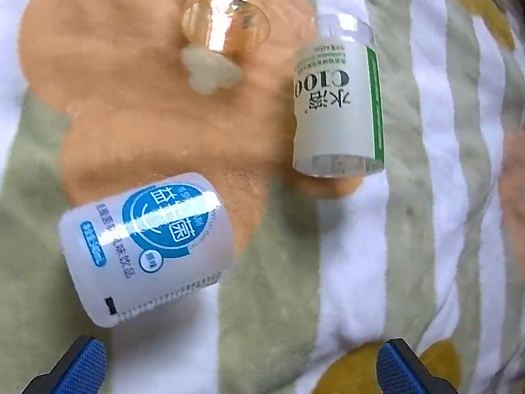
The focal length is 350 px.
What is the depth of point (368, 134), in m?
0.195
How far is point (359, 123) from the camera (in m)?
0.194
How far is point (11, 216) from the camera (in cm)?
16.3
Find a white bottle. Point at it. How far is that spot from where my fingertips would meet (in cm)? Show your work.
Where the fingertips would meet: pixel (242, 336), depth ≈ 13.1 cm
White bottle: pixel (142, 248), depth ≈ 12.8 cm
Ahead = object depth − fingertip depth = 12.8 − 13.1 = -0.3 cm
Right of the fingertips ≈ -3.7 cm
Down from the fingertips ≈ -3.3 cm
Straight-line distance = √(ahead² + right² + down²) = √((-0.3)² + (-3.7)² + (-3.3)²) = 5.0 cm
